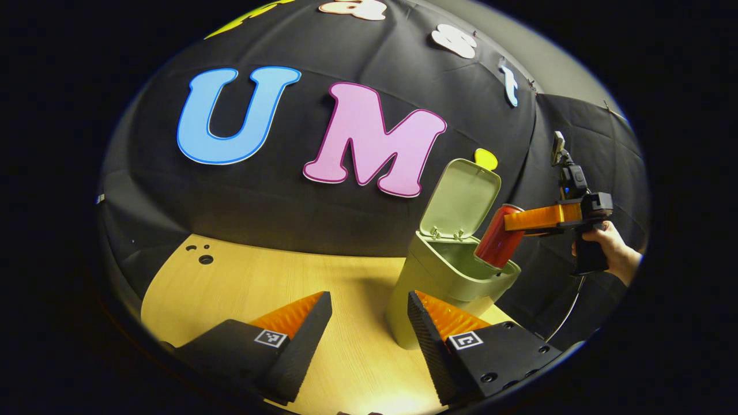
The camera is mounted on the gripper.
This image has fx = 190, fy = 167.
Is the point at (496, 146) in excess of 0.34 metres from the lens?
Yes.
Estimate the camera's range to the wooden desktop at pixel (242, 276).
0.413 metres.
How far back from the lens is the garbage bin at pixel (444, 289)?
0.253 metres.
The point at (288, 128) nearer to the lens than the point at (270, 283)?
Yes.
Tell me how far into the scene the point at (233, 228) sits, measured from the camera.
0.481 metres.
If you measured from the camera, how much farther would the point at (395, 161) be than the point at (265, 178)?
0.069 metres.
